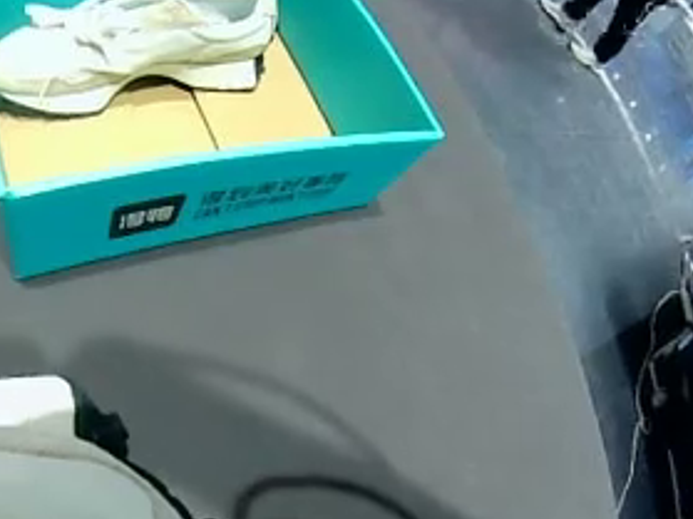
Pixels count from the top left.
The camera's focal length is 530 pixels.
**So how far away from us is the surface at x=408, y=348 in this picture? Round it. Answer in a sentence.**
That's 54 cm.

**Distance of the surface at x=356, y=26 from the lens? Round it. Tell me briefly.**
51 cm, roughly.

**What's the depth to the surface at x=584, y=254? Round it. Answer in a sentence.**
The surface at x=584, y=254 sits about 220 cm away.

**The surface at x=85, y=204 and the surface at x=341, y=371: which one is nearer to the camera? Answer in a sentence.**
The surface at x=85, y=204 is the nearer one.

